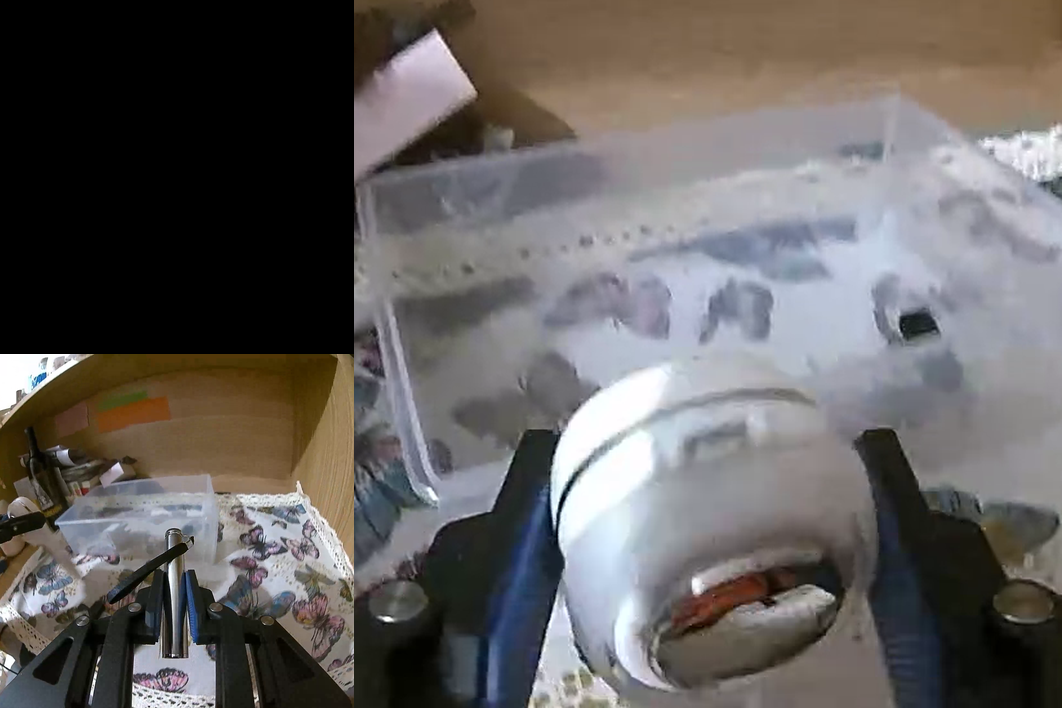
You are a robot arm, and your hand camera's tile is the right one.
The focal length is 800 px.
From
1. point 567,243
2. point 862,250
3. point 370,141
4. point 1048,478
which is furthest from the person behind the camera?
point 862,250

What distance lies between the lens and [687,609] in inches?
3.63

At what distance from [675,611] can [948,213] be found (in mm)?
309

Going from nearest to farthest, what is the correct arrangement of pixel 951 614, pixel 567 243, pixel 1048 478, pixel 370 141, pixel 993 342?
pixel 951 614 < pixel 993 342 < pixel 1048 478 < pixel 370 141 < pixel 567 243

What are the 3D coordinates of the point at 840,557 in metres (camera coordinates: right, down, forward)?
(0.017, 0.026, 0.098)

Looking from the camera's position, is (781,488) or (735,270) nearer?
(781,488)

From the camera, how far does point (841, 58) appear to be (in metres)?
0.468

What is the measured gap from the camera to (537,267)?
14.18 inches

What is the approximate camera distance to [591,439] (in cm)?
10.5

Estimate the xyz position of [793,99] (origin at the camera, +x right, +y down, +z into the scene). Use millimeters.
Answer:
(53, -157, 473)

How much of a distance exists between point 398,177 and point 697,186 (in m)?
0.147

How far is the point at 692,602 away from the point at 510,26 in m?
0.362

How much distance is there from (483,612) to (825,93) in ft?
1.492

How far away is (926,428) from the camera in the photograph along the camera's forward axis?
0.262 metres

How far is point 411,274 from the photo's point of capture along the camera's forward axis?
0.319 metres

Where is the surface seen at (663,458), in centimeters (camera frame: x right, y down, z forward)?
(-0.5, 1.3, 9.7)

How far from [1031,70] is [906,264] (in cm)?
26.0

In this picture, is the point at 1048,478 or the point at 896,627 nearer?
the point at 896,627

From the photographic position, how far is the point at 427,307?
0.327 m

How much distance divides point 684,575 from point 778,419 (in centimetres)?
2.4

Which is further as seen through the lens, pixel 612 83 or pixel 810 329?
pixel 612 83

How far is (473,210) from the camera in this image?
31.5cm

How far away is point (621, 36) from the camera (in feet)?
1.331
